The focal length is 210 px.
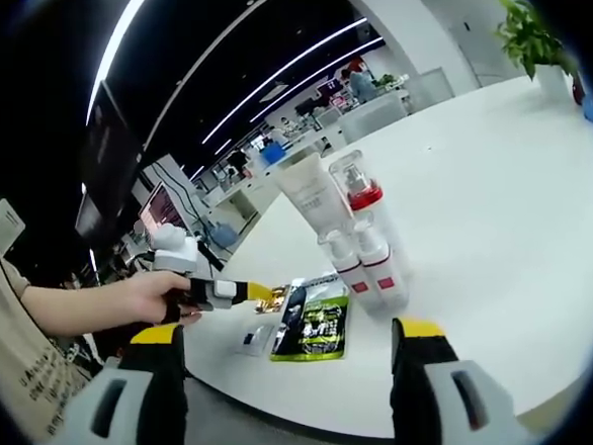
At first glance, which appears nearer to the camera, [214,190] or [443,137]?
[443,137]

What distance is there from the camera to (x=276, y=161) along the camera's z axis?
114.02 inches

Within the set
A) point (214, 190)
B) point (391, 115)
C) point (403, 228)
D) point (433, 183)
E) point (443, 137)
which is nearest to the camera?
point (403, 228)

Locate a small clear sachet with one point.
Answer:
(258, 339)

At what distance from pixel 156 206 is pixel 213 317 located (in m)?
0.486

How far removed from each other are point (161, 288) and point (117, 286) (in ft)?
0.199

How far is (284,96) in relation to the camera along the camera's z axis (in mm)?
4736

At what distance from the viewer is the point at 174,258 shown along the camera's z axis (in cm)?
25.5

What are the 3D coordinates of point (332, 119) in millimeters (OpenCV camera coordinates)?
(574, -1610, 3035)

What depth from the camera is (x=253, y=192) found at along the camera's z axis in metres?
3.032

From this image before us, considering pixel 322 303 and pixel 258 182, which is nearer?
pixel 322 303

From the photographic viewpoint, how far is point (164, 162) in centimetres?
367.4

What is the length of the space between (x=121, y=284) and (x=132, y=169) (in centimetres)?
44.4

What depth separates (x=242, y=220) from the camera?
3876mm

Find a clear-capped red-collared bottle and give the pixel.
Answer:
(356, 185)

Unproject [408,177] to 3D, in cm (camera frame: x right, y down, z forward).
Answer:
(25.5, -10.4, 43.1)

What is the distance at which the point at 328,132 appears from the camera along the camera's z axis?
237.8 centimetres

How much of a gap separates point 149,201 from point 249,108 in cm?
499.2

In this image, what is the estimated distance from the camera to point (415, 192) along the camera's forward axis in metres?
0.370
